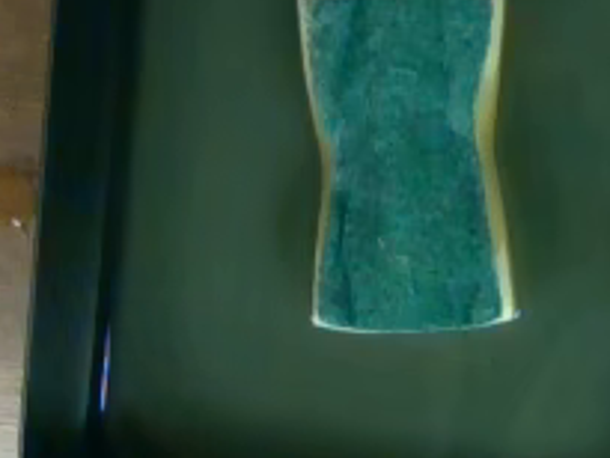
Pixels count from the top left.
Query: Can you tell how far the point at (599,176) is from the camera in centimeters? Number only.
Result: 26
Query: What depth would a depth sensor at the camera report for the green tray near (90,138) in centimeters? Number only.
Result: 28
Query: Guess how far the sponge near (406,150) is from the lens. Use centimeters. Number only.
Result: 25
